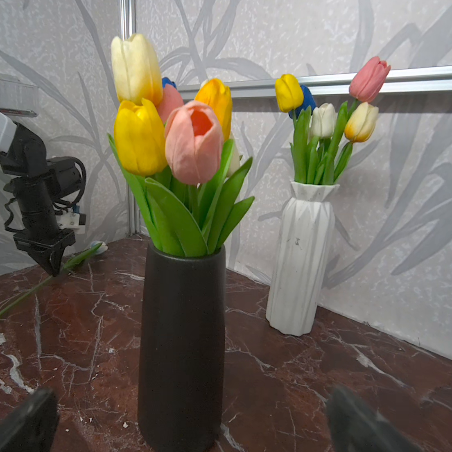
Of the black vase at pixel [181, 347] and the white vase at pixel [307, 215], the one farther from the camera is the white vase.
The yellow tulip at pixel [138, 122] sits 17.0 cm from the camera.
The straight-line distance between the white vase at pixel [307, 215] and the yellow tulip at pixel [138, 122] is 32.3 cm.
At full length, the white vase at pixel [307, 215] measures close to 23.8 cm.
